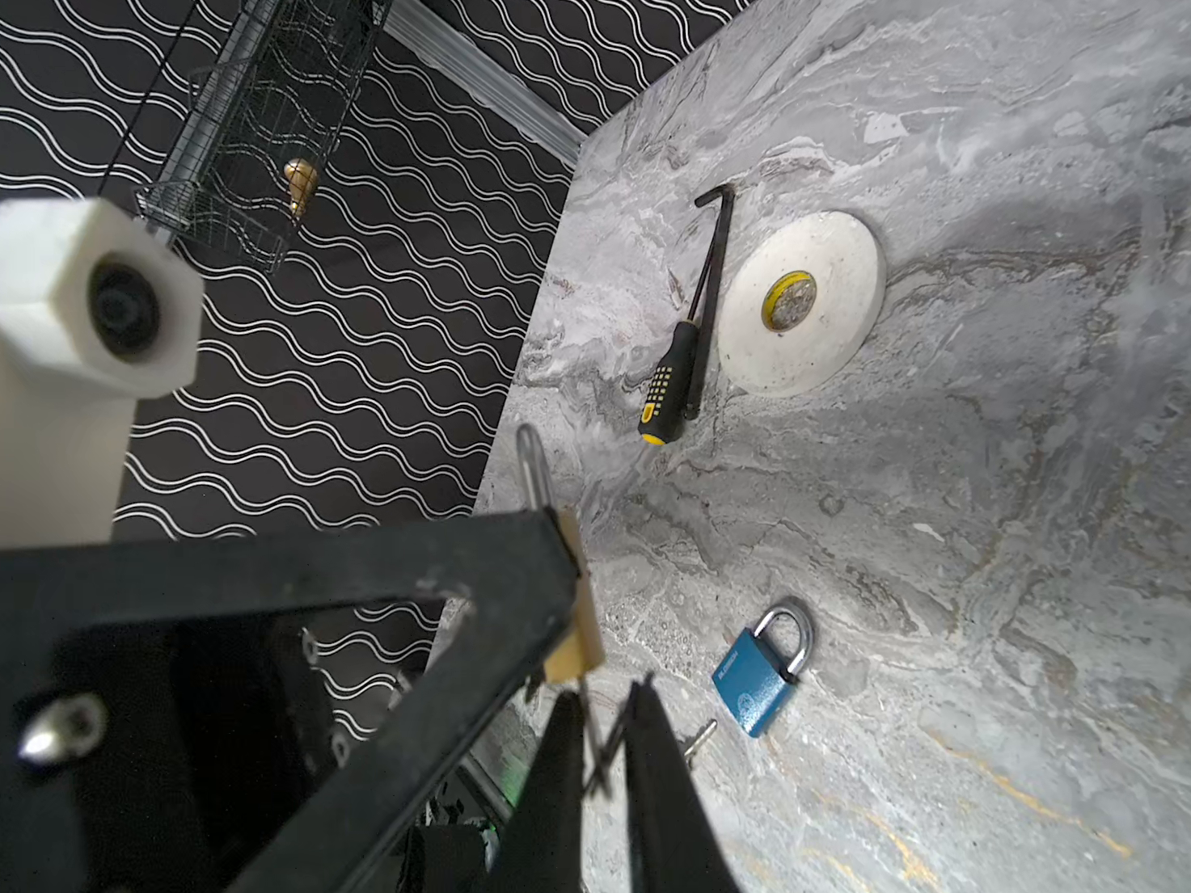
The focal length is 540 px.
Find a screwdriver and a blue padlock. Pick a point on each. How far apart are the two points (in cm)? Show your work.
Screwdriver: pixel (674, 389), depth ≈ 40.1 cm
Blue padlock: pixel (756, 682), depth ≈ 27.9 cm
Difference in the image plane ≈ 14.8 cm
Depth difference = 40.1 − 27.9 = 12.2 cm
Distance = √(difference in the image plane² + depth difference²) = √(14.8² + 12.2²) = 19.2 cm
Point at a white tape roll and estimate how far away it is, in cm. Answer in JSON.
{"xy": [804, 295], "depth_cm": 35.6}
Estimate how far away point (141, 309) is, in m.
0.116
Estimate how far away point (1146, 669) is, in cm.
18.4
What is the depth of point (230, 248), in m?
0.582
